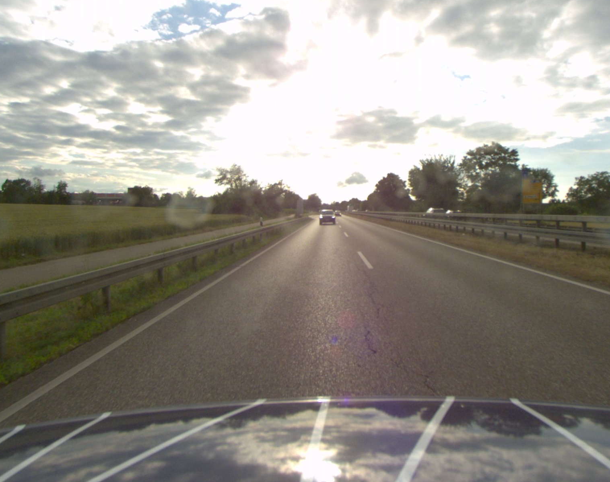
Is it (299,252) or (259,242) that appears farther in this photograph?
(259,242)

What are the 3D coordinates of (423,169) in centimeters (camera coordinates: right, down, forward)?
(2183, -1313, 6492)

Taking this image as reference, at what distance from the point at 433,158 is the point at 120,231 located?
57.3 m

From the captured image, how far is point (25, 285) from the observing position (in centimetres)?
1182

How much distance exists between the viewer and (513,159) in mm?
43897

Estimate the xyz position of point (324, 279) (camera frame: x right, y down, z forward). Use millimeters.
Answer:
(503, 897, 8925)

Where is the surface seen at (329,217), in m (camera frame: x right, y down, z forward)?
(2.96, -2.72, 40.85)

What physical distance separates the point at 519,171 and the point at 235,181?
174ft

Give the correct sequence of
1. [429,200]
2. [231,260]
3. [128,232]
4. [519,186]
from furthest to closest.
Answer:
[429,200]
[519,186]
[128,232]
[231,260]

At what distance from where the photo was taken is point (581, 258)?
412 inches

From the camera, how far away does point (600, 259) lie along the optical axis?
1029 cm

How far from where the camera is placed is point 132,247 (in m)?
21.8

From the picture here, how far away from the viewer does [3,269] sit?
13749 mm

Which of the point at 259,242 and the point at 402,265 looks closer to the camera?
the point at 402,265

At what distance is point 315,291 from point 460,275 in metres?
3.59

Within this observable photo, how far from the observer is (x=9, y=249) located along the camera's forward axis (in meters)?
15.3

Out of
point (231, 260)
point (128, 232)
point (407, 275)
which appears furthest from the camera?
point (128, 232)

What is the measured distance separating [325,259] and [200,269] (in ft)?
12.9

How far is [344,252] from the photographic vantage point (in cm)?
1411

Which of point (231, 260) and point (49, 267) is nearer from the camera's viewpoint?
point (231, 260)

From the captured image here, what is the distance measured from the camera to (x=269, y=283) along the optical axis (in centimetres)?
875

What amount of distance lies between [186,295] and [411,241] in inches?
480

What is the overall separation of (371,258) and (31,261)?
44.0ft
